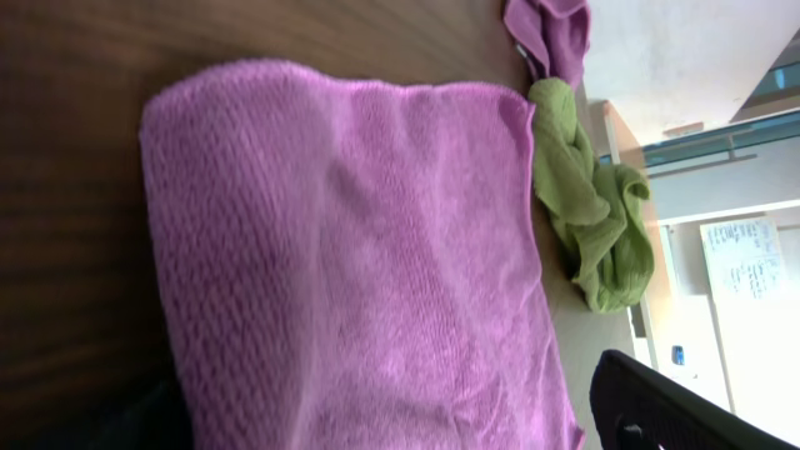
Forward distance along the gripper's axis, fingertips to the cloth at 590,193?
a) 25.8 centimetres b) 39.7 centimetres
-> a) 25.8 centimetres
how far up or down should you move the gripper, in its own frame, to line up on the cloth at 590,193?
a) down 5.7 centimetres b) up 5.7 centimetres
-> a) down 5.7 centimetres
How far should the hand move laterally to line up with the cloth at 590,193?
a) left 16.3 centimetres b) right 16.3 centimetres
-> b) right 16.3 centimetres
